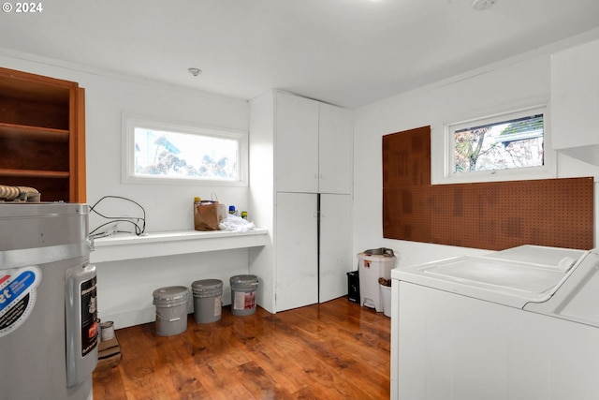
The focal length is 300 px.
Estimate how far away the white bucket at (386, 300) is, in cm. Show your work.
Endpoints: (385, 285), (385, 315)
Physical size ≈ 30.2 cm
Apparent size = 315 - 285 = 30 px
Depth = focal length * physical size / apparent size = 300 * 30.2 / 30 = 302.0 cm
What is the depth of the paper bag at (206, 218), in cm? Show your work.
Endpoints: (206, 201), (206, 231)
Physical size ≈ 29.7 cm
Apparent size = 231 - 201 = 30 px
Depth = focal length * physical size / apparent size = 300 * 29.7 / 30 = 297.0 cm
